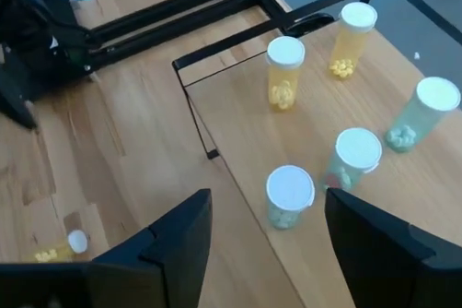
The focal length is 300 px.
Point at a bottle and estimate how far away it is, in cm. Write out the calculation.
Location: (287, 196)
Opposite edges: (267, 198), (315, 194)
Size in the image = √((315 - 267)² + (198 - 194)²) = 48 px
Actual size ≈ 2.6 cm
Distance = focal length · actual size / size in the image = 300 · 2.6 / 48 = 16.2 cm
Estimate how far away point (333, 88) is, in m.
0.265
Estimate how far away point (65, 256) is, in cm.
35.4
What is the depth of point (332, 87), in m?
0.265
